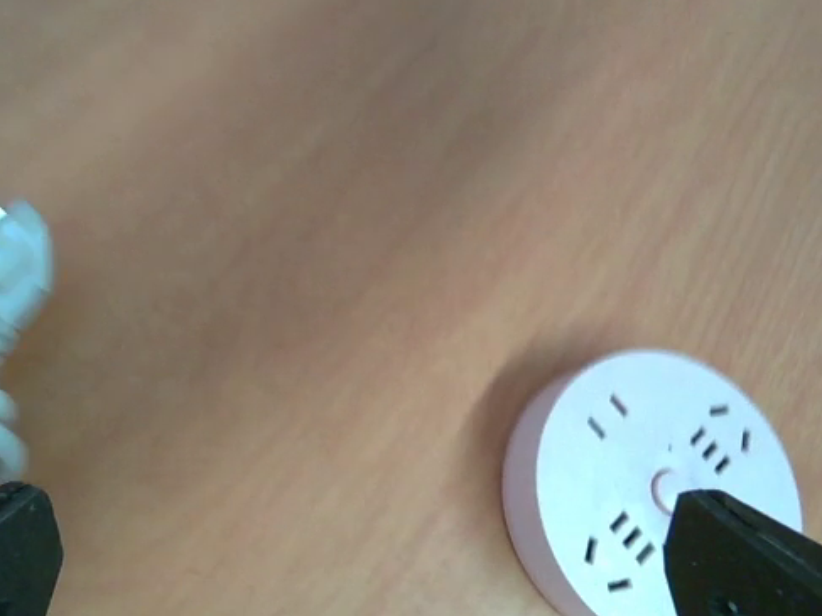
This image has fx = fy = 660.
Prompt: Suppose the planner flips the frame vertically. Which side, right or left, holds the white round plastic socket?
Response: right

Prompt: If the plug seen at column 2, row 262 is the target, which direction of camera turn would worsen the aim, right or left?
Response: right

Prompt: Relative to the white round plastic socket, does the gripper go toward or away from it when sliding slightly left in the camera's view?
Response: away from

Prompt: Reading the photo as a north-up map, which of the plug or the white round plastic socket would you reach first when walking in from its northern edge?
Response: the plug

Prompt: For someone facing the lens head-on, which arm, right or left, would have to reach across their body to touch the plug?
Response: left

